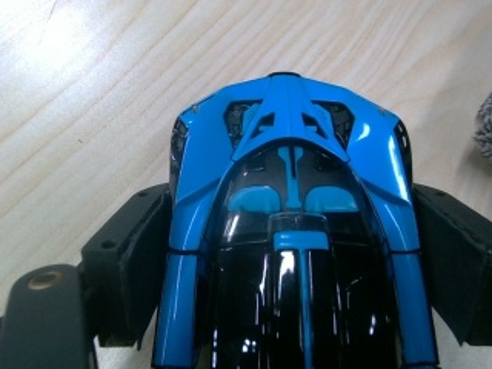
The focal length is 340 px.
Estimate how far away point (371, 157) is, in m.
0.08
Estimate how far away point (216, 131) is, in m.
0.09
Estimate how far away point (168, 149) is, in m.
0.12
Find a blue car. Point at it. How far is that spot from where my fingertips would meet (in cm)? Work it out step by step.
Where the fingertips would meet: pixel (283, 206), depth ≈ 11.4 cm
Blue car: pixel (294, 288), depth ≈ 6.3 cm
Ahead = object depth − fingertip depth = 6.3 − 11.4 = -5.1 cm
Right of the fingertips ≈ -0.2 cm
Down from the fingertips ≈ 1.2 cm
Straight-line distance = √(ahead² + right² + down²) = √((-5.1)² + (-0.2)² + 1.2²) = 5.2 cm
